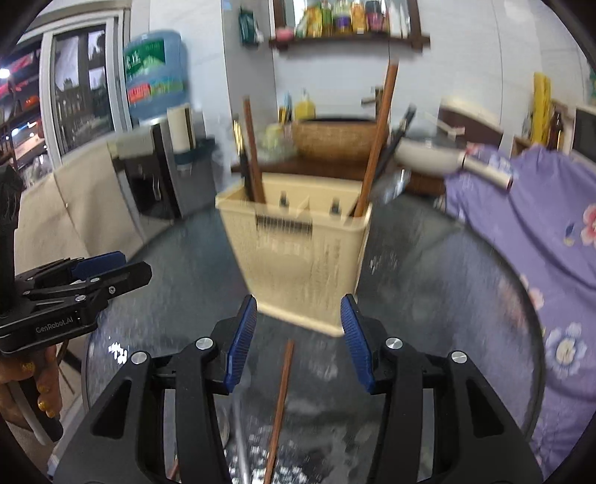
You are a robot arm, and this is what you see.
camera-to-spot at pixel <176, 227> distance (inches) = 19.7
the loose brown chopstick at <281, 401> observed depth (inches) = 7.6
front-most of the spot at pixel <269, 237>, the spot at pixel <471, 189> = spot at pixel <269, 237>
